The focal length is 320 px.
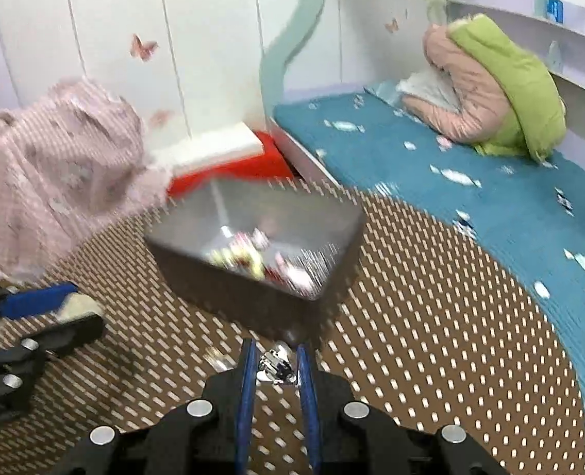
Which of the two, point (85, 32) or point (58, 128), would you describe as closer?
point (58, 128)

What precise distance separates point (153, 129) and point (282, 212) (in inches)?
52.88

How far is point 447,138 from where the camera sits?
1.146 meters

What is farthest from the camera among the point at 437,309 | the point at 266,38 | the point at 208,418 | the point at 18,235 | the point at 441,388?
the point at 266,38

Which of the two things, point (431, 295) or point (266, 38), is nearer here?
point (431, 295)

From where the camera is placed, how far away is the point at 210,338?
231 mm

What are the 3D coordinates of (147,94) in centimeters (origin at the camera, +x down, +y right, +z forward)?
(-66.9, -63.9, 123.4)

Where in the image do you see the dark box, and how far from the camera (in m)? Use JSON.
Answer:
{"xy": [224, 290], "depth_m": 0.210}

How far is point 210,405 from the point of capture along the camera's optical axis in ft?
0.221

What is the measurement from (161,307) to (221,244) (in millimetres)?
86

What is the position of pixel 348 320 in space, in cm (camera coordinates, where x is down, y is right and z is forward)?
(6.2, 4.3, 23.5)

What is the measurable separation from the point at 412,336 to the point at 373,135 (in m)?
1.074

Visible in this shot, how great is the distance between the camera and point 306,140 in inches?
46.67

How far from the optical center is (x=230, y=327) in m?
0.237

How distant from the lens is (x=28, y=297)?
0.151 metres

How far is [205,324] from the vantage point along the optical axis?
0.241m

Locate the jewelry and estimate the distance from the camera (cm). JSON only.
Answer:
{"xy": [260, 256], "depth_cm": 28.7}

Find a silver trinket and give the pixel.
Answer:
(276, 366)

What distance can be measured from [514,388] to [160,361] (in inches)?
10.65

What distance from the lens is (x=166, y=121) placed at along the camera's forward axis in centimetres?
134.8
